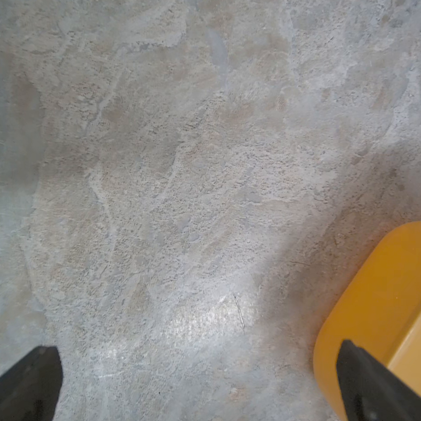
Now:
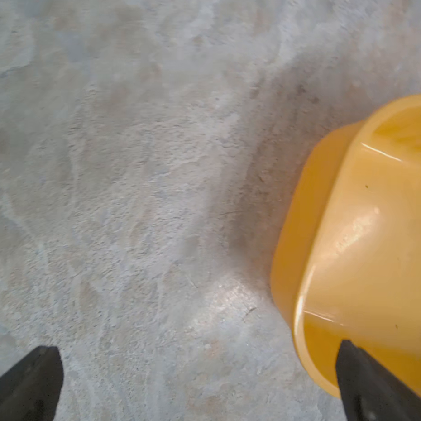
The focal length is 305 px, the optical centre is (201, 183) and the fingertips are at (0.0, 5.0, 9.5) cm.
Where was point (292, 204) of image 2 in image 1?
[356, 276]
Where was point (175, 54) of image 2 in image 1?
[303, 96]
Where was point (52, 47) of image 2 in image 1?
[199, 41]
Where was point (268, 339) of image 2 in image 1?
[290, 400]
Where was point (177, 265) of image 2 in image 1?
[235, 298]
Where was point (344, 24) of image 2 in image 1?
out of view
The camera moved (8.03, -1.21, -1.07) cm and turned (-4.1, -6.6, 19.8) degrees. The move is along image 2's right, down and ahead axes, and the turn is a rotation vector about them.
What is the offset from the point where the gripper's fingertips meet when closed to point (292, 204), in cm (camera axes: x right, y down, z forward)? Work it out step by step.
Same point in image 1: (356, 276)
Lens distortion: small
Without the rotation = (356, 276) rotated by (4.1, 6.6, -19.8) degrees = (421, 192)
Parallax in x = 421 − 292 = 129 px
Pixels from centre = 421 − 201 = 220 px
Depth = (focal length × move right − pixels from centre × move ahead) ÷ parallax = (305 × 8.03 − 220 × (-1.07)) ÷ 129 = (2449.15 − (-235.4)) ÷ 129 = 2684.55 ÷ 129 = 20.8 cm
Right of the camera = (x − centre x) × depth ÷ focal length = (292 − 201) × 20.8 ÷ 305 = 6.2 cm
Down from the camera = (y − centre y) × depth ÷ focal length = (204 − 183) × 20.8 ÷ 305 = 1.4 cm
Offset = (right, down, depth) − fingertips = (6.2, 1.4, 20.8) − (0.0, 5.0, 9.5) = (6.2, -3.6, 11.3) cm
Between the fingers? no
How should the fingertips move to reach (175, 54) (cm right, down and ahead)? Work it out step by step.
Same point in image 1: (303, 96)
Lens distortion: small
Without the rotation = (303, 96) rotated by (4.1, 6.6, -19.8) degrees = (304, 30)
Parallax in x = 304 − 175 = 129 px
Pixels from centre = 304 − 201 = 103 px
Depth = (focal length × move right − pixels from centre × move ahead) ÷ parallax = (305 × 8.03 − 103 × (-1.07)) ÷ 129 = (2449.15 − (-110.21)) ÷ 129 = 2559.36 ÷ 129 = 19.8 cm
Right of the camera ≈ -1.6 cm
Down from the camera ≈ -7.9 cm
Offset = (right, down, depth) − fingertips = (-1.6, -7.9, 19.8) − (0.0, 5.0, 9.5) = (-1.6, -12.9, 10.3) cm
Between the fingers? no
